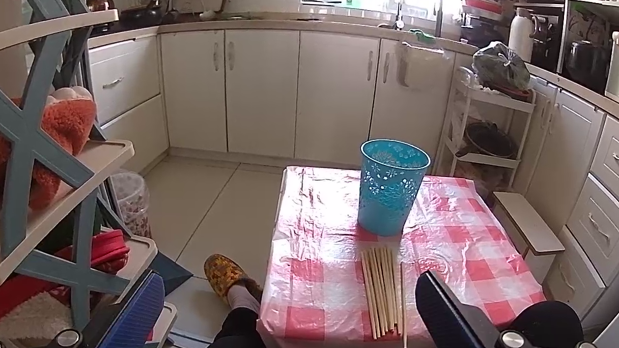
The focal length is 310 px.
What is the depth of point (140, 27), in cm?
142.9
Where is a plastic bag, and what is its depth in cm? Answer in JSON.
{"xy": [498, 66], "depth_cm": 99.8}
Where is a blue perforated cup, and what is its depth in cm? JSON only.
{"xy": [393, 169], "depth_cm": 52.1}
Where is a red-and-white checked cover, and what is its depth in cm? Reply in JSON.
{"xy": [314, 321], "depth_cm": 41.9}
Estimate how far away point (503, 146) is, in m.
1.22
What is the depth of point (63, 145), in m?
0.26
